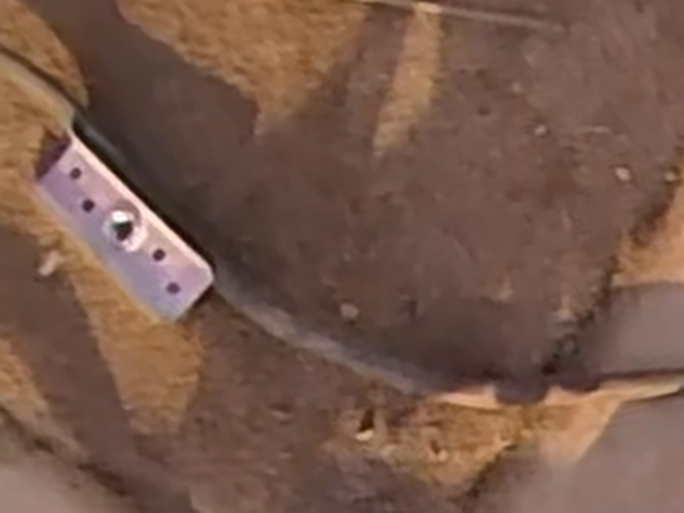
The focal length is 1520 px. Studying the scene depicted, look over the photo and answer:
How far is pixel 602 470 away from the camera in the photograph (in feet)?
1.920

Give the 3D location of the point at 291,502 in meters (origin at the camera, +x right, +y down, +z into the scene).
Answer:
(-0.019, 0.095, 0.592)

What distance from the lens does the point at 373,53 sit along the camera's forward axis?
69.0cm

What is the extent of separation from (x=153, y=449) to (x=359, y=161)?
0.494 feet

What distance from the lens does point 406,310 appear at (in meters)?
0.622

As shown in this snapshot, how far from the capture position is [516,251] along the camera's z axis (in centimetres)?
62.9

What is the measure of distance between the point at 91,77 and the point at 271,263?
5.14 inches

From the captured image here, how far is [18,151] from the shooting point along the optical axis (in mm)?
689

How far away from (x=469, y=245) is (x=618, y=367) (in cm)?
8.4

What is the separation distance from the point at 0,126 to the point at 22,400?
0.134 meters

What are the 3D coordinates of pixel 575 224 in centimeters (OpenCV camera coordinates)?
(9.7, -1.4, 63.1)

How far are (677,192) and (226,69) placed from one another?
0.690 ft

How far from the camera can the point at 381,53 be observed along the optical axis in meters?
0.689

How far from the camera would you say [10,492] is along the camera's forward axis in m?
0.621

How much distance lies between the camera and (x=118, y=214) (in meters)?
0.654

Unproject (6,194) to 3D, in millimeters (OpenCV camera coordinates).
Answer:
(-141, -26, 680)

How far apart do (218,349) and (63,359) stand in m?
0.062

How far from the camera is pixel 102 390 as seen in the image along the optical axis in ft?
2.054
